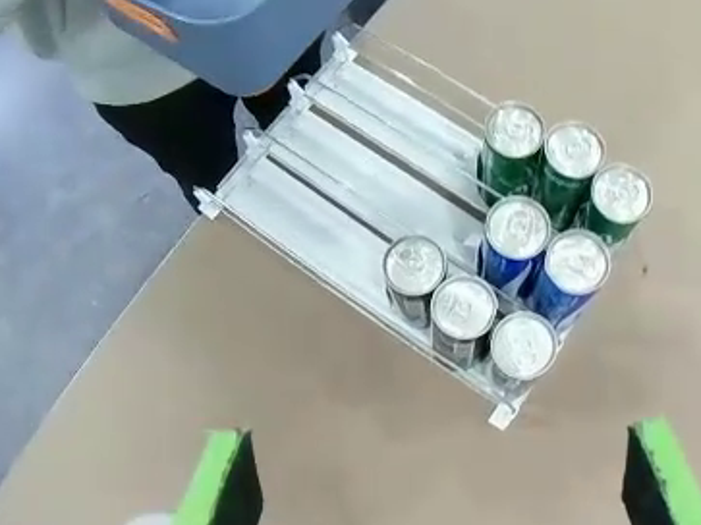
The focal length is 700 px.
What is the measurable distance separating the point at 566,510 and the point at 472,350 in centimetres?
18.8

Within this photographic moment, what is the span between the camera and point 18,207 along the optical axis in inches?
70.17

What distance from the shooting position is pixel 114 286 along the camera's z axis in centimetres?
167.6

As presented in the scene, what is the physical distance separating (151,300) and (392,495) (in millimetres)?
311

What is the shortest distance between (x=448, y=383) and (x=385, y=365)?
0.062 m

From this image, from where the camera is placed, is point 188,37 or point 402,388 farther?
point 402,388

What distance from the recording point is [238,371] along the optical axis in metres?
0.670

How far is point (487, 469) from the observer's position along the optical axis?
614 mm

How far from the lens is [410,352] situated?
2.150ft

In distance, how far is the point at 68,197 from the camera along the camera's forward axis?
1.770 m

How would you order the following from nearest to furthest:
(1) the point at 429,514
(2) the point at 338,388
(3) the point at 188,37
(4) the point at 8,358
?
1. (3) the point at 188,37
2. (1) the point at 429,514
3. (2) the point at 338,388
4. (4) the point at 8,358

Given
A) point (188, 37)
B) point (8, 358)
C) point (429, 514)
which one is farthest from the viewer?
point (8, 358)

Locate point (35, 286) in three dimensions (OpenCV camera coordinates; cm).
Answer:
(-82.8, 7.1, 169.9)

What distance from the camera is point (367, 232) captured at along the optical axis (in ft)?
2.262

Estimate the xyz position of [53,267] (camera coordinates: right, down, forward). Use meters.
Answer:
(-0.781, 0.020, 1.711)

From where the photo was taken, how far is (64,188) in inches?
70.15

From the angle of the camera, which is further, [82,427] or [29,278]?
[29,278]

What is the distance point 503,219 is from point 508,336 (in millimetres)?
92

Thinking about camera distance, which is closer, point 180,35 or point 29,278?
point 180,35

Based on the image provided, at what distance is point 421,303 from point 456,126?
9.36 inches

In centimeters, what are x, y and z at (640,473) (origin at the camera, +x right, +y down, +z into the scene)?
(5.6, 4.3, 12.5)

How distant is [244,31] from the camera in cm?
42.8

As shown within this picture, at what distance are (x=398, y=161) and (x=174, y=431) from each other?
0.355 meters
